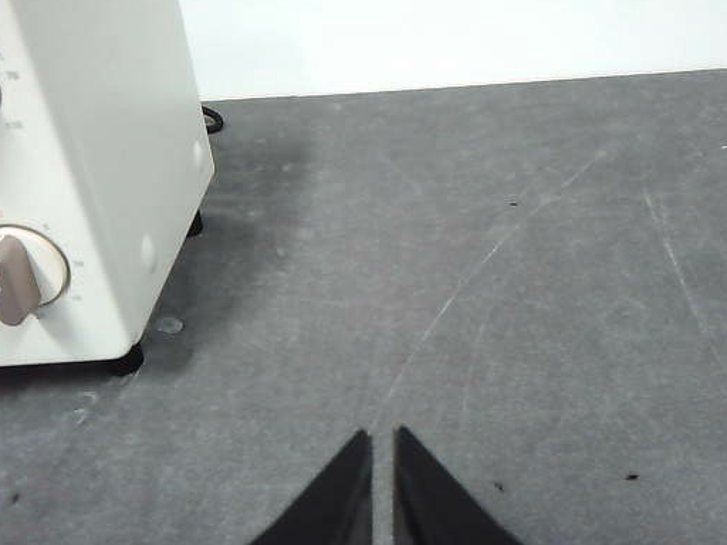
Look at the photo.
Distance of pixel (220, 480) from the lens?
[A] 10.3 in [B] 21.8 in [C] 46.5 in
[A]
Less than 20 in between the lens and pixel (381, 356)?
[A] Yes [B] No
[A]
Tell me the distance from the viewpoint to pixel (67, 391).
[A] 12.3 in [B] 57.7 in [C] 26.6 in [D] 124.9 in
[A]
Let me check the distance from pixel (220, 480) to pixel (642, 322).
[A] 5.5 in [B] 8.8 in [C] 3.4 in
[B]
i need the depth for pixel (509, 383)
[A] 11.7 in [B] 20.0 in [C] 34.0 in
[A]
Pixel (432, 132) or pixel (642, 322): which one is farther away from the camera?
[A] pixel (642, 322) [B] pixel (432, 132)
[B]
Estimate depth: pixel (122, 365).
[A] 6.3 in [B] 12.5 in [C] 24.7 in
[B]
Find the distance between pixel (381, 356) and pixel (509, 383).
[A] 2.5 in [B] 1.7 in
[A]
